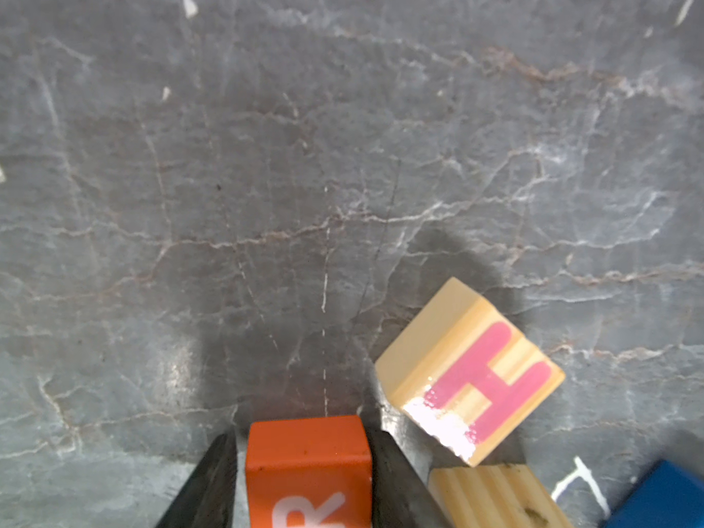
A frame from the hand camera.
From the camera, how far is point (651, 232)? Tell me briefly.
Approximately 9.7 cm.

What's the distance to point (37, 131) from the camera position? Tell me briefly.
Somewhere near 6.4 cm.

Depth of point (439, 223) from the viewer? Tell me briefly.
About 8.6 cm.

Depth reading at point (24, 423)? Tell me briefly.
It's 7.9 cm away.

